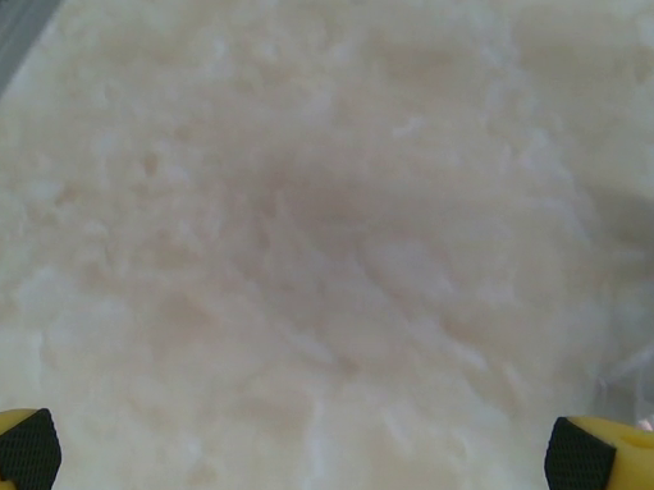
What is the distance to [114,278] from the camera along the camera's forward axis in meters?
0.24

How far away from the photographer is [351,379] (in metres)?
0.22

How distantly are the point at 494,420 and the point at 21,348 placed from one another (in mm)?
221

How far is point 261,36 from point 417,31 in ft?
0.28

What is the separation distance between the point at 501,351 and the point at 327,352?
7.6 cm

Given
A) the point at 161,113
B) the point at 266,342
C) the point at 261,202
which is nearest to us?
the point at 266,342

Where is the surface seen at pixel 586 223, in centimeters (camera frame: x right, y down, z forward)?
(12.0, -1.0, 23.9)

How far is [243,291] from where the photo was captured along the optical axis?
238 millimetres

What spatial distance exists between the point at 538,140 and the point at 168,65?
0.20 m

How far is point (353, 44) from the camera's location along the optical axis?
0.28m

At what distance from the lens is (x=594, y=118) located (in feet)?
0.84

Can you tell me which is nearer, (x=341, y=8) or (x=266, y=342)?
(x=266, y=342)

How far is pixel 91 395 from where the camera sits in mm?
225

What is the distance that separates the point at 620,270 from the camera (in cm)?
23.1

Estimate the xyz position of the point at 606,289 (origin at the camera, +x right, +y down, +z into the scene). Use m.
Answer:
(0.123, 0.020, 0.228)

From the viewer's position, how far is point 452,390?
0.715ft

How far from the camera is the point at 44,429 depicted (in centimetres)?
8.6

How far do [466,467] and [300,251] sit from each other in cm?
11.8

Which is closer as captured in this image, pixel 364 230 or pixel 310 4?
pixel 364 230

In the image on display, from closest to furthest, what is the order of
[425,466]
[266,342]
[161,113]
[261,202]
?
[425,466] < [266,342] < [261,202] < [161,113]

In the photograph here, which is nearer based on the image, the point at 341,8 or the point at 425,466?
the point at 425,466

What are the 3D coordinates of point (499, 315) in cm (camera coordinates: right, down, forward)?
(7.6, 3.1, 22.7)
